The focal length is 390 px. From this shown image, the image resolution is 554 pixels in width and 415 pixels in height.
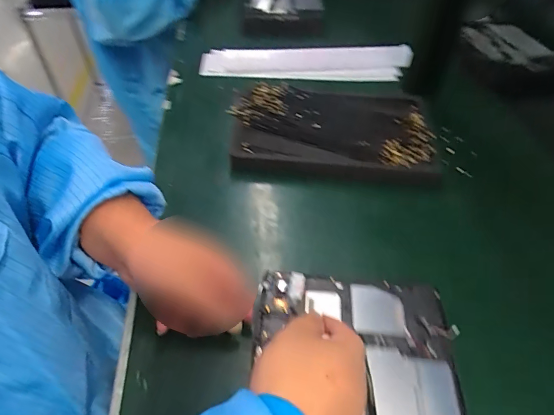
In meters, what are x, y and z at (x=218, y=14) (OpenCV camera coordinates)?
(-0.109, -0.361, 0.734)

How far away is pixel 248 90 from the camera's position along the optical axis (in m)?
0.541

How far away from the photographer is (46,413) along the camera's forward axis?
0.796ft

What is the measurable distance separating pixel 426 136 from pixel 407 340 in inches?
10.60

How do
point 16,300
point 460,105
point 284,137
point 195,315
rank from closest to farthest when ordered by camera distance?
point 16,300
point 195,315
point 284,137
point 460,105

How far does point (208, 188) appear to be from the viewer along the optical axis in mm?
443

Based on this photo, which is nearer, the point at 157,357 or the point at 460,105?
the point at 157,357

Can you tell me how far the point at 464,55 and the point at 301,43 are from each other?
24.5cm

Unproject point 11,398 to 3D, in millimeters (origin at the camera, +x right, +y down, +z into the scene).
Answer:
(-155, 112, 229)

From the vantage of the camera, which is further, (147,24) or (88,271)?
(147,24)

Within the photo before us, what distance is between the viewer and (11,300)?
224 millimetres

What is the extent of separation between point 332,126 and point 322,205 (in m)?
0.130

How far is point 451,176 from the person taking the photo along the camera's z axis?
0.437m

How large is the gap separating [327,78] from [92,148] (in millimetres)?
382

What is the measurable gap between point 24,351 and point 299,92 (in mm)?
431

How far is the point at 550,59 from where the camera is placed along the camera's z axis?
57.5 centimetres

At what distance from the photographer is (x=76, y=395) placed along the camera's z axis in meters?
0.266

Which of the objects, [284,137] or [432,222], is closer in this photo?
[432,222]

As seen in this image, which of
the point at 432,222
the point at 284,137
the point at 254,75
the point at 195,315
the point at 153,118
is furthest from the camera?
the point at 153,118

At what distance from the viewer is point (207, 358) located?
32.3 cm

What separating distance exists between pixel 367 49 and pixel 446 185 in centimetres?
31.0

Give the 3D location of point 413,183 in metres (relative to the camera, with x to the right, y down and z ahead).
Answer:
(0.154, -0.027, 0.443)

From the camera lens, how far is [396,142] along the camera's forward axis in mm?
469
